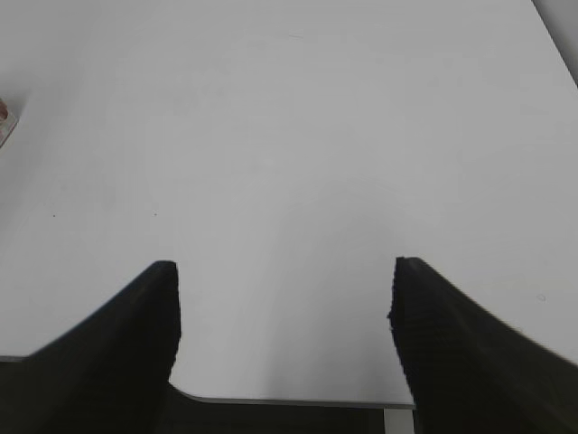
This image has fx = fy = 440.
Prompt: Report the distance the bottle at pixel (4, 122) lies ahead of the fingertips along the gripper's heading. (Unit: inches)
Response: 13.8

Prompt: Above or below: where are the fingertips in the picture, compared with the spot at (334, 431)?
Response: above

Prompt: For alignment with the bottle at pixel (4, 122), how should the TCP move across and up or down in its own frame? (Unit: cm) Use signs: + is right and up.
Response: -27.7, -4.1

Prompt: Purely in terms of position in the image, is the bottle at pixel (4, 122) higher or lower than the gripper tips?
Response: higher

